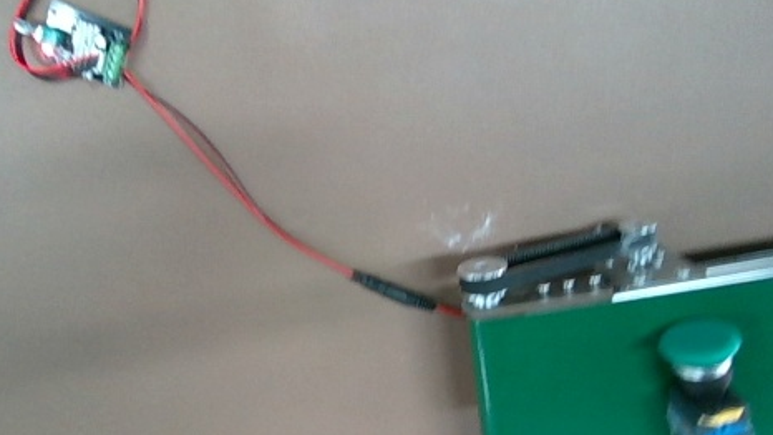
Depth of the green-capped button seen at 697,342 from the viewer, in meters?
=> 0.360 meters.
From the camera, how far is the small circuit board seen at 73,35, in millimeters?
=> 374 millimeters.
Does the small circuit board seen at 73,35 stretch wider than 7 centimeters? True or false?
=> False.
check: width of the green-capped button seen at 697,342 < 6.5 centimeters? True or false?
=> True.
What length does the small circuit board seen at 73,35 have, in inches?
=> 2.1 inches.
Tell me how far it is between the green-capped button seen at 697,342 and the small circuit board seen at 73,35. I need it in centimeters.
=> 39.9 centimeters.
